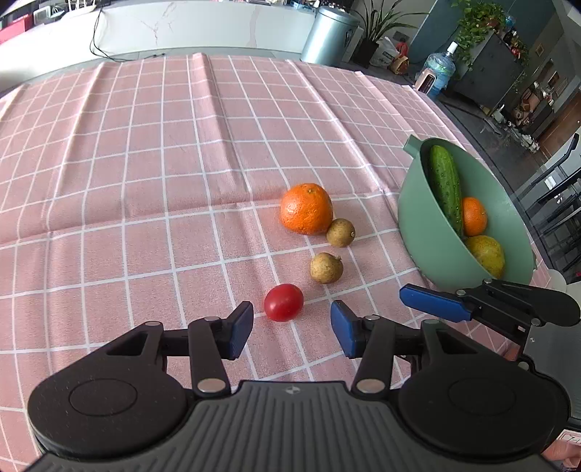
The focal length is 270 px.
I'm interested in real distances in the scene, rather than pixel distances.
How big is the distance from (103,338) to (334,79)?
0.52m

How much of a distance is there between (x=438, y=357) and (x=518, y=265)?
0.29 metres

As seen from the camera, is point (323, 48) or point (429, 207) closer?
point (429, 207)

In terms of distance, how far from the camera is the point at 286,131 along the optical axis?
0.31m

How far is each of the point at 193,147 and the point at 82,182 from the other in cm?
12.1

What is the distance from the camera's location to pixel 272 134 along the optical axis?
300mm

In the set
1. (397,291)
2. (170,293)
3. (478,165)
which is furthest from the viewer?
(478,165)

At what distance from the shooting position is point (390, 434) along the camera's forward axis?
0.04 m

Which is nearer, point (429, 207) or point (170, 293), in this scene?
point (170, 293)

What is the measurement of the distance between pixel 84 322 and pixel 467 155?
0.44 metres

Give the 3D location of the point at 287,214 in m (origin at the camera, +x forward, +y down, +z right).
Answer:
(0.219, -0.023, -0.003)

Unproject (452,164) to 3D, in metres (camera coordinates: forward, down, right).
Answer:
(0.252, -0.087, 0.178)

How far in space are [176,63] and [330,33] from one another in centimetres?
128.1

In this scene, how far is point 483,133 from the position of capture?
2.05 metres

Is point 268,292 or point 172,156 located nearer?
point 268,292

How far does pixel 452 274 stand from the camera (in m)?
0.21

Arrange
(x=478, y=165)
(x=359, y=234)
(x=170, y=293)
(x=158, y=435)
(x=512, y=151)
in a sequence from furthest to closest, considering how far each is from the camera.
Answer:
(x=512, y=151) → (x=478, y=165) → (x=359, y=234) → (x=170, y=293) → (x=158, y=435)

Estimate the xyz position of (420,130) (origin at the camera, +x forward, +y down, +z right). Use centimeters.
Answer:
(44.9, -21.7, 24.9)

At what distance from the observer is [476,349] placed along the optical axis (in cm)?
6.5

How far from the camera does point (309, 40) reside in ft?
4.19

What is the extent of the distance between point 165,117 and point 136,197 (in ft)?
0.41

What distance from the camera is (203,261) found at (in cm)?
20.1

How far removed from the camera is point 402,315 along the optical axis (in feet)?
0.76
